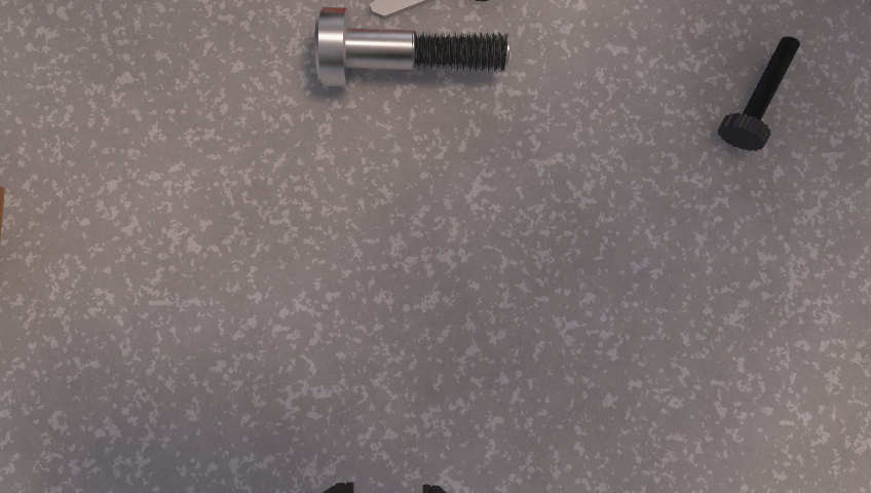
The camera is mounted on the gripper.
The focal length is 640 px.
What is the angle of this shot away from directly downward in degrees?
5
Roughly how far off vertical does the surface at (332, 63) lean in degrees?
45
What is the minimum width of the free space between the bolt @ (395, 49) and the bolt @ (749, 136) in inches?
2.7
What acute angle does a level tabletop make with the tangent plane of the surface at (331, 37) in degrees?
8
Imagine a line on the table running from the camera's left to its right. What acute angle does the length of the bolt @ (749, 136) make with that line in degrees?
61
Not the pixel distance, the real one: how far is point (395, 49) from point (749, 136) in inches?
4.3
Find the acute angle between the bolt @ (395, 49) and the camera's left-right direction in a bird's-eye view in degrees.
1
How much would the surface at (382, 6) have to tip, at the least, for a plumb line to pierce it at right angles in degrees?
0
